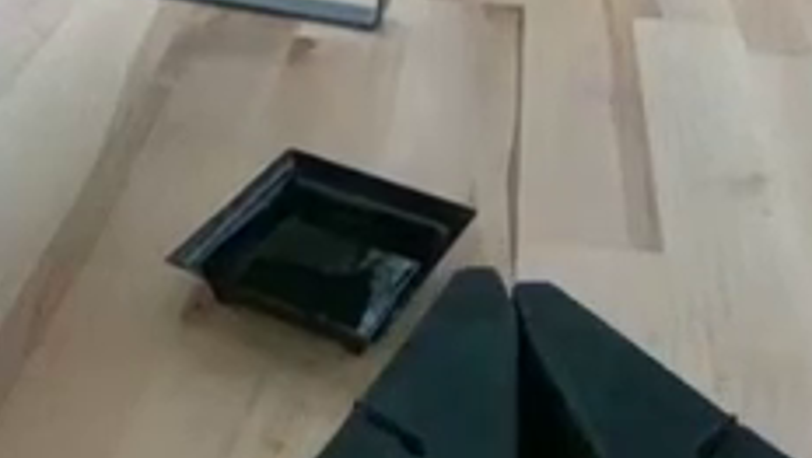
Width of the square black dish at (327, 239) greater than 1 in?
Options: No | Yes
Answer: Yes
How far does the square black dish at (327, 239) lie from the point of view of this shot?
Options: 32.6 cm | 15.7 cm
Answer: 32.6 cm
